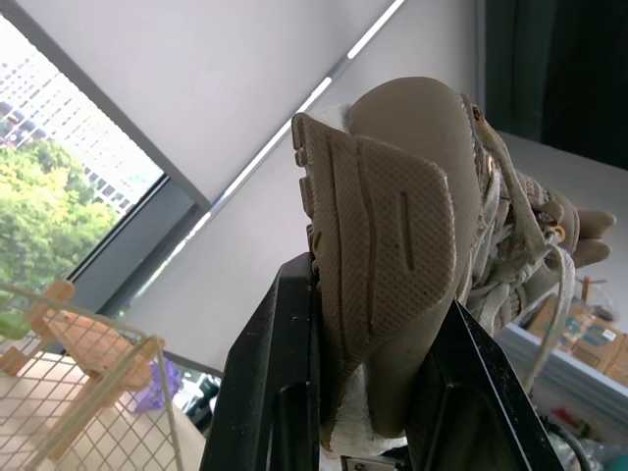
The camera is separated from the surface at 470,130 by 0.07 meters.
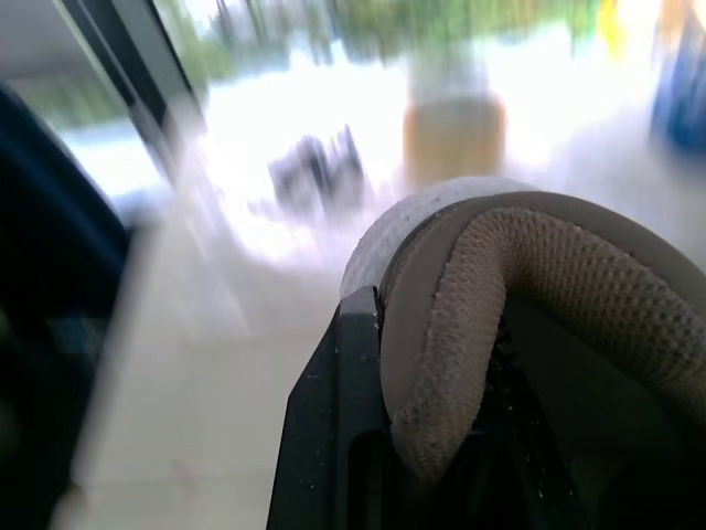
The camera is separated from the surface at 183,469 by 0.29 meters.
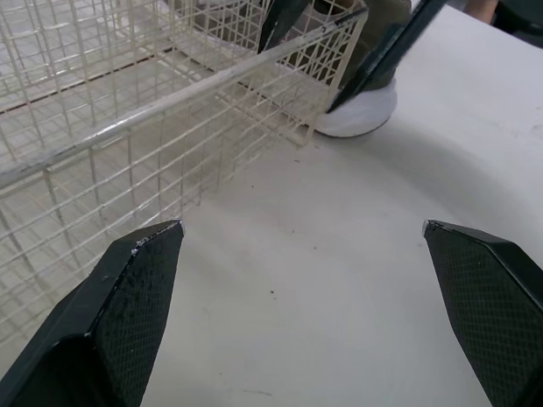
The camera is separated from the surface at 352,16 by 0.19 meters.
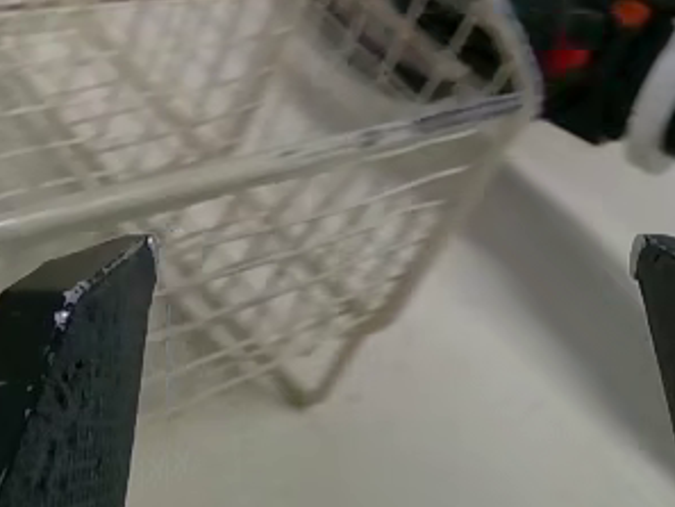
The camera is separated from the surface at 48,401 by 0.07 meters.
